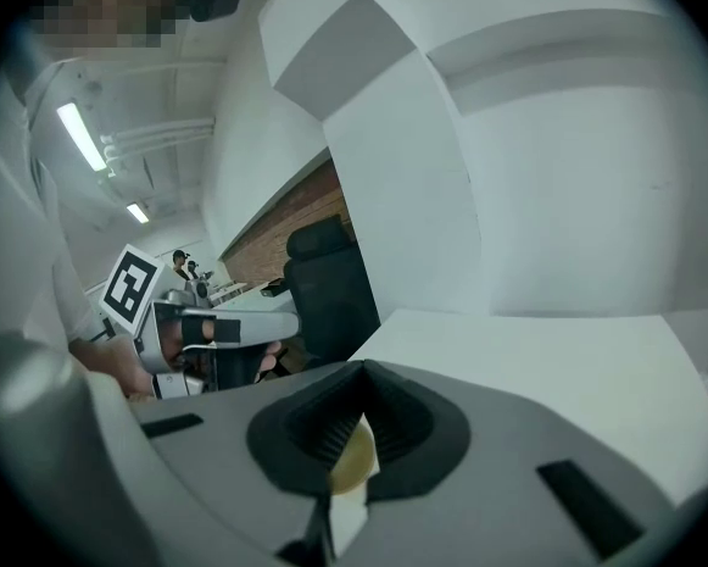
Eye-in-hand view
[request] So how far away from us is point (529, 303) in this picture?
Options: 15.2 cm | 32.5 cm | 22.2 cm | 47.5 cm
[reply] 47.5 cm
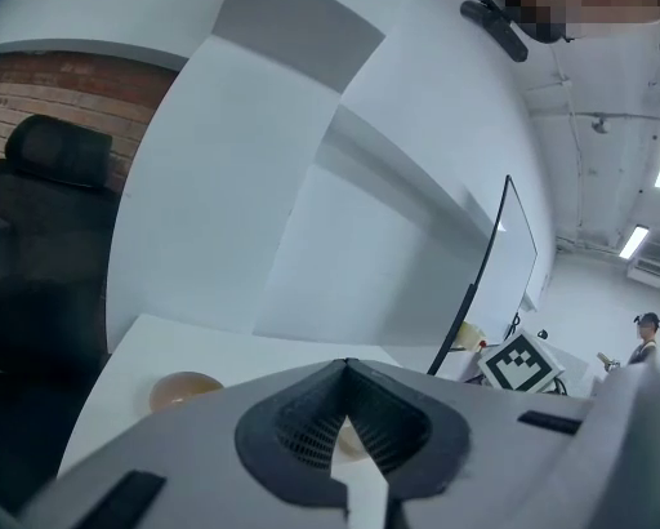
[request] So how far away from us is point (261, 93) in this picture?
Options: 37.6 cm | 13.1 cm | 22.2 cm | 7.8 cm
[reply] 37.6 cm
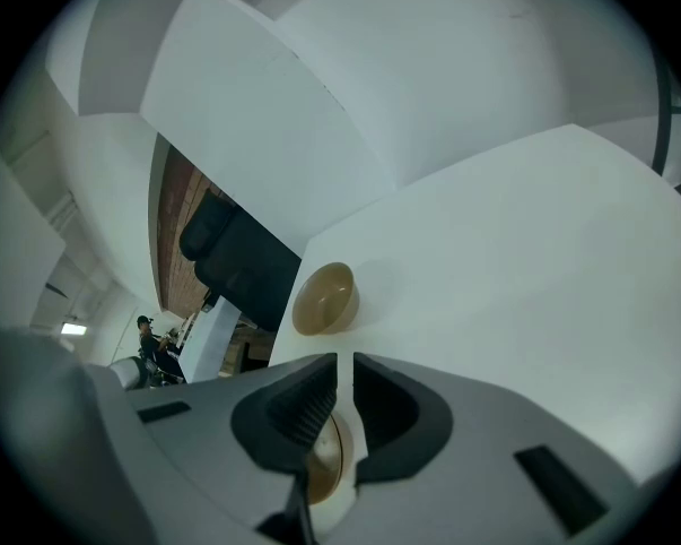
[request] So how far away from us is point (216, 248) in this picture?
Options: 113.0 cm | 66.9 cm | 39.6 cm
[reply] 66.9 cm
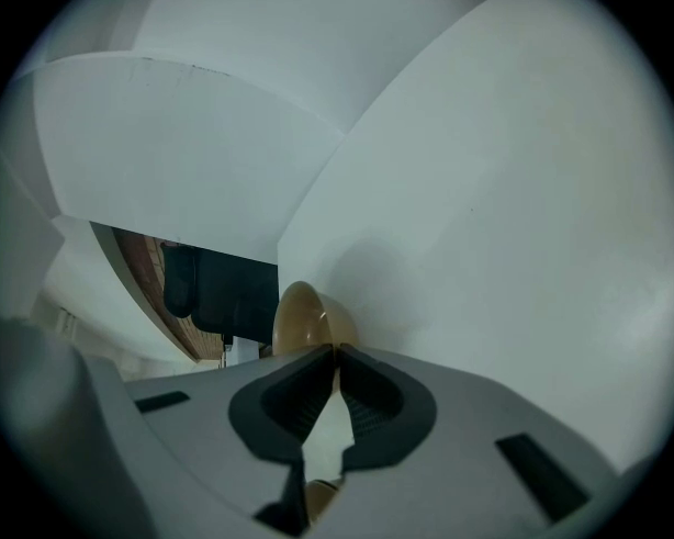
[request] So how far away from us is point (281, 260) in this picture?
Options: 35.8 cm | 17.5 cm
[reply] 35.8 cm
